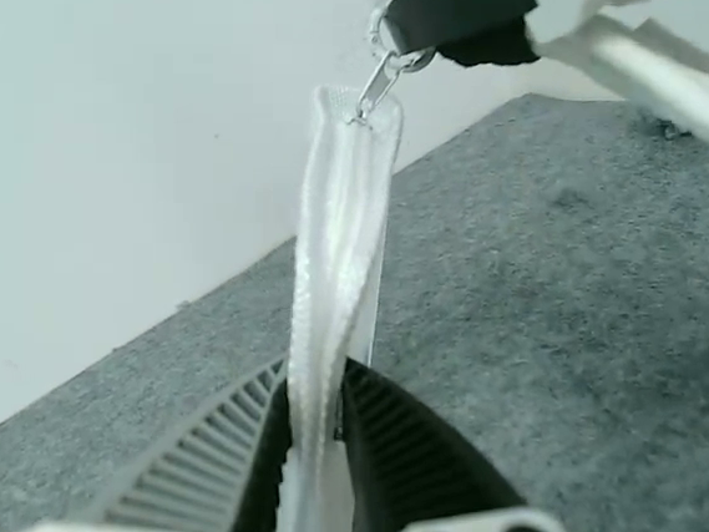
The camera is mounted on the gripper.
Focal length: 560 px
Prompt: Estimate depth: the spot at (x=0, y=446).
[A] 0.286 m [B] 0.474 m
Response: B

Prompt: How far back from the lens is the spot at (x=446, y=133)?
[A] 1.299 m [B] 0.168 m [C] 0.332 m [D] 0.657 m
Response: D

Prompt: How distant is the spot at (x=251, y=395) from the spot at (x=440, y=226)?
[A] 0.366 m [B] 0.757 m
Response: A

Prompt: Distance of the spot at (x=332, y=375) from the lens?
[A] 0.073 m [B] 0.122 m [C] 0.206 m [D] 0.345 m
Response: B

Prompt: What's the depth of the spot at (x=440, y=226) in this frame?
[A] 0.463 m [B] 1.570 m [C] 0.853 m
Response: A

